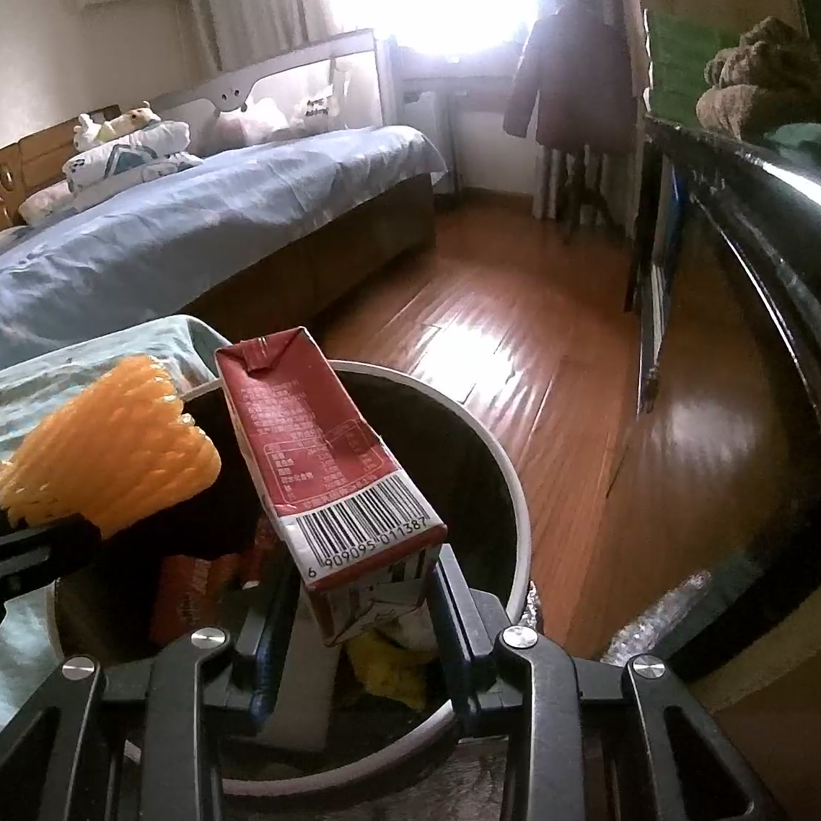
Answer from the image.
Please give distance of the red-and-white drink carton at (327, 464) from the bed at (177, 232). Use cm.
approx. 82.5 centimeters
Edge to edge, how wide is the red-and-white drink carton at (327, 464) in cm?
approx. 3.3 centimeters
Is the bed at (177, 232) or the red-and-white drink carton at (327, 464) the nearer one?
the red-and-white drink carton
